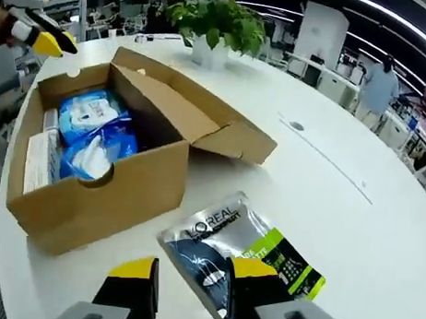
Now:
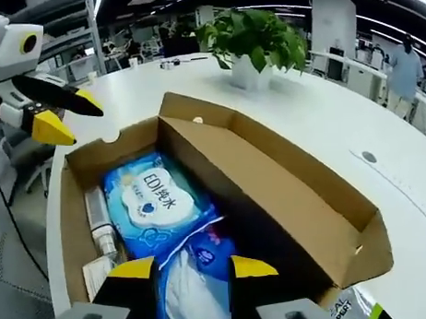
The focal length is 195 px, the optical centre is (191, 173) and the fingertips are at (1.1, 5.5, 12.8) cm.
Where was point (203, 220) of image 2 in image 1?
[116, 118]
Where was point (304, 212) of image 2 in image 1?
[192, 121]
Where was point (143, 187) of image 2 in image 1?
[86, 107]
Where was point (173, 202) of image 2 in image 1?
[103, 114]
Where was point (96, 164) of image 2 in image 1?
[58, 93]
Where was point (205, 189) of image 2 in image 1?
[128, 107]
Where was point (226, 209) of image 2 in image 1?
[138, 118]
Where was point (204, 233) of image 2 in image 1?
[116, 128]
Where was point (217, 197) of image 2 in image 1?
[133, 111]
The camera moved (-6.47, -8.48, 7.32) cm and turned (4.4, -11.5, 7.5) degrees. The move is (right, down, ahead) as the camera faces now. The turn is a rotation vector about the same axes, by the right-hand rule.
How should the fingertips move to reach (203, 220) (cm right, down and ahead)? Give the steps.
Same point in image 1: (116, 118)
Lens distortion: small
Corrected for the turn = (116, 118) rotated by (-4.4, 11.5, -7.5) degrees = (154, 143)
Parallax in y = 143 - 220 = -77 px
Pixels from centre = 143 - 173 = -30 px
Depth = (focal length * move down - pixels from centre * move ahead) / parallax = (195 * (-8.48) - (-30) * 7.32) / (-77) = (-1653.6 - (-219.6)) / (-77) = -1434 / (-77) = 18.6 cm
Right of the camera = (x - centre x) * depth / focal length = (203 - 191) * 18.6 / 195 = 1.1 cm
Down from the camera = (y - centre y) * depth / focal length = (220 - 173) * 18.6 / 195 = 4.5 cm
From the fingertips = (right, down, depth) - fingertips = (1.1, 4.5, 18.6) - (1.1, 5.5, 12.8) = (0.0, -1.0, 5.8) cm
Would closing now pinch that exact spot? no
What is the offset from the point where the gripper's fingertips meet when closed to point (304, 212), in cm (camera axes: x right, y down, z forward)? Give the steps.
Same point in image 1: (192, 121)
Lens distortion: too large to triangulate
Depth ~ 15.7 cm
Right of the camera ~ 10.5 cm
Down from the camera ~ 3.6 cm
From the fingertips = (right, down, depth) - fingertips = (10.5, 3.6, 15.7) - (1.1, 5.5, 12.8) = (9.4, -1.9, 2.9) cm
Would closing now pinch that exact spot? no
